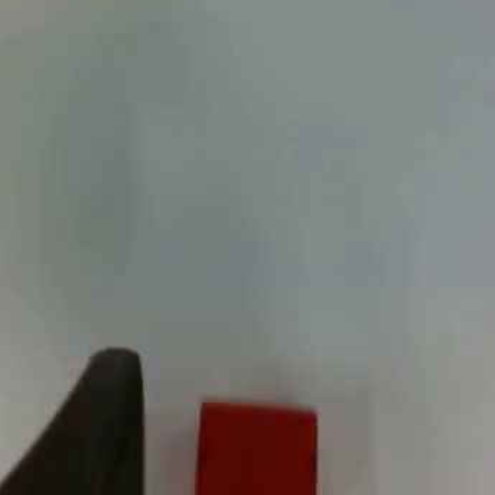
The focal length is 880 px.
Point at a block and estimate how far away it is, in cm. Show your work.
Pixel: (256, 446)
Endpoints: (198, 448), (316, 448)
Size in pixels = 316 − 198 = 118 px
Actual size ≈ 4.8 cm
Depth = focal length × actual size / size in pixels = 880 × 4.8 / 118 = 35.8 cm
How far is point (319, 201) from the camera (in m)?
0.471
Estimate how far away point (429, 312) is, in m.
0.439
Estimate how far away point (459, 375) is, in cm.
42.3
